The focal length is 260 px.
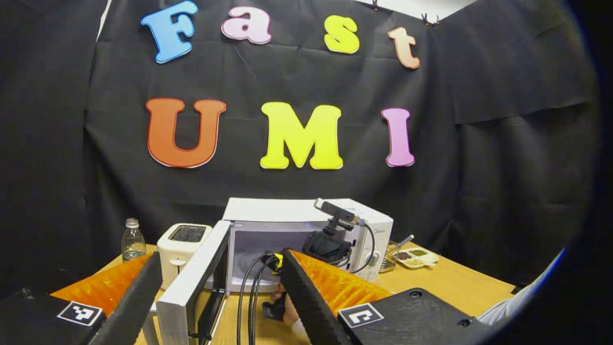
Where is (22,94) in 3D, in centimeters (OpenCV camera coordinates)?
(-78.7, -23.6, 32.3)

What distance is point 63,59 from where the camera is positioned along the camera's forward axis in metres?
0.445

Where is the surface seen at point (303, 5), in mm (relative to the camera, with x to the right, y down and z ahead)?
(53, -862, 936)

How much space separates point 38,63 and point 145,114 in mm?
466

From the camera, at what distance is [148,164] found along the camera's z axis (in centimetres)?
75.0

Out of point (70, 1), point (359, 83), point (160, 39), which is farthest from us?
point (359, 83)

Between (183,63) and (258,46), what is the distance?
31.7 centimetres

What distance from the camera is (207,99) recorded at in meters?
0.831

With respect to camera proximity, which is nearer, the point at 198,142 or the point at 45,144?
the point at 45,144

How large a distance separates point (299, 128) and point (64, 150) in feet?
2.868

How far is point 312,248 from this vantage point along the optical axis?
453 millimetres

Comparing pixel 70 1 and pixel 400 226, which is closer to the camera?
pixel 70 1

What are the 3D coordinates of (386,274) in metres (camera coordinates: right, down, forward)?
(0.264, 0.346, 0.679)

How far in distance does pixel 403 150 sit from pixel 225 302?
0.923 metres

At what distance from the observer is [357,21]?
1.031 metres

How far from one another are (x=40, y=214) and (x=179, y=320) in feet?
2.435

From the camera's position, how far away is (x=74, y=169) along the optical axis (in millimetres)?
581

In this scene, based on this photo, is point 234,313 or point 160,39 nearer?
point 234,313

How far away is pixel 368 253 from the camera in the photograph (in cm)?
54.0

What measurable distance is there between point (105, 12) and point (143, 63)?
15.35 inches

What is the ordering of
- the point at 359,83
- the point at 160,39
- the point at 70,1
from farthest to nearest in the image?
the point at 359,83, the point at 160,39, the point at 70,1

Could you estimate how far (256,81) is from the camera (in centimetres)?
89.4

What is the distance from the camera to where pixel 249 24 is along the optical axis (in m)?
0.869
